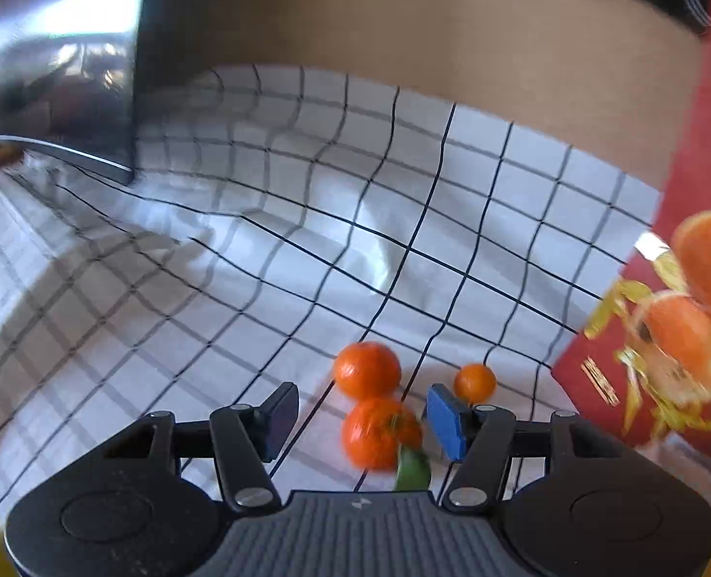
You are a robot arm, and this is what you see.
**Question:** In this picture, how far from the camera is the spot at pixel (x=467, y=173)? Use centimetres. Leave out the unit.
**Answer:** 27.6

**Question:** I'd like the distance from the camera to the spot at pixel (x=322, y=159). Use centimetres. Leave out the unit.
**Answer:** 28.1

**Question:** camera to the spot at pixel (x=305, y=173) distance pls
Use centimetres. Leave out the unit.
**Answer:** 28.8

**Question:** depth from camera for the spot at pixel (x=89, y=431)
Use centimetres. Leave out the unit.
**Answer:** 17.9

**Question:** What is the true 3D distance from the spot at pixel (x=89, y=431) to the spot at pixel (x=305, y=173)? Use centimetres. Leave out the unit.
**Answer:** 25.5

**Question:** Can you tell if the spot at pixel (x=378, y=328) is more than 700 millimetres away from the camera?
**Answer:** No

